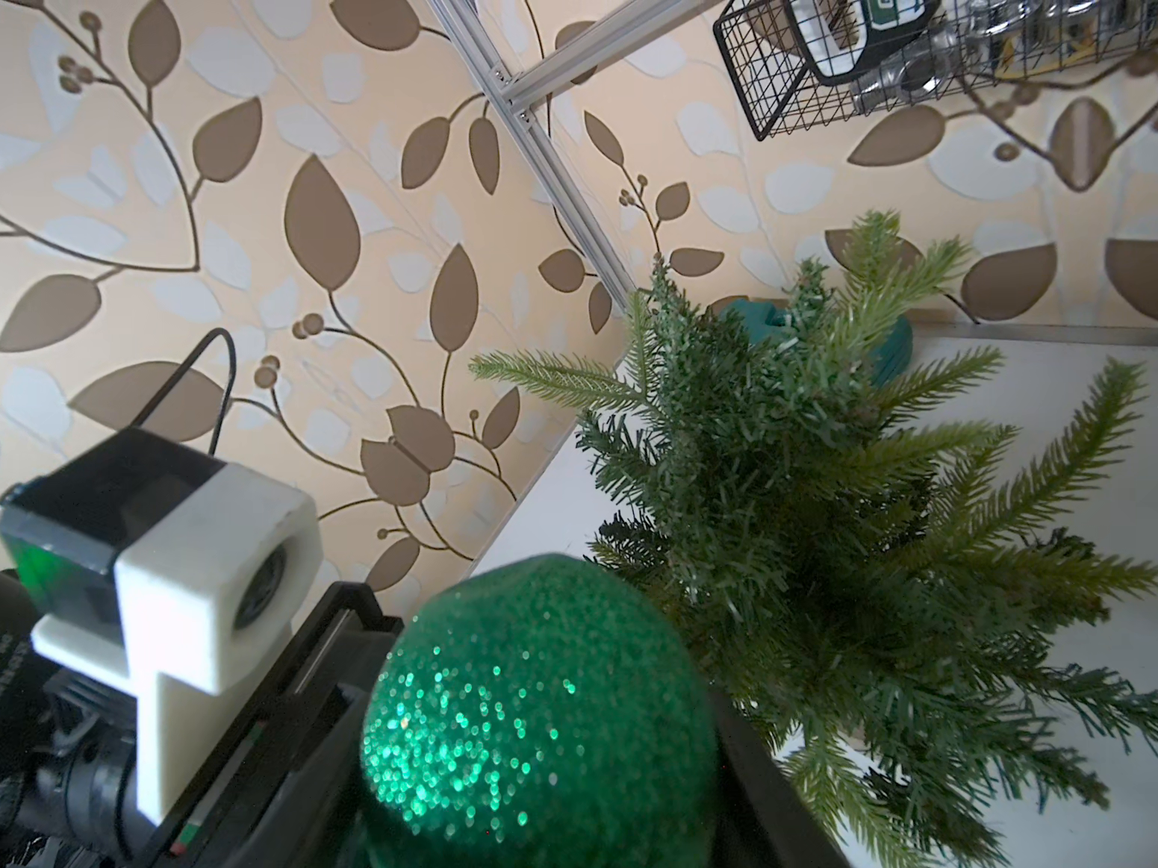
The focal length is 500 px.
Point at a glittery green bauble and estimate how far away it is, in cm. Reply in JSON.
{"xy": [541, 751], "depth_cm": 6.5}
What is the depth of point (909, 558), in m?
0.273
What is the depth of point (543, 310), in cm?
86.5
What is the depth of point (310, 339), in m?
0.682
